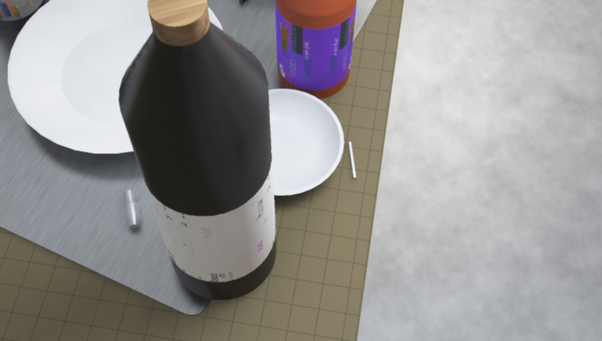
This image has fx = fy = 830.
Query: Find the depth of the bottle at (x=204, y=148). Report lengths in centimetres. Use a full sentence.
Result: Relative to the camera, the bottle at (x=204, y=148) sits at a depth of 46 cm.
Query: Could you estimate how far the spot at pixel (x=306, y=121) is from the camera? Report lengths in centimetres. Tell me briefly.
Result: The depth of the spot at pixel (x=306, y=121) is 74 cm.
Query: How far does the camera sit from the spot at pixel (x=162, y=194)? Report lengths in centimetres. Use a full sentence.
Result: The camera sees the spot at pixel (x=162, y=194) at a depth of 52 cm.
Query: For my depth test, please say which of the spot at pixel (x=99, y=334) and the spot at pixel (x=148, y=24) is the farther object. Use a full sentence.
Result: Out of the spot at pixel (x=99, y=334) and the spot at pixel (x=148, y=24), the one further from the camera is the spot at pixel (x=148, y=24).
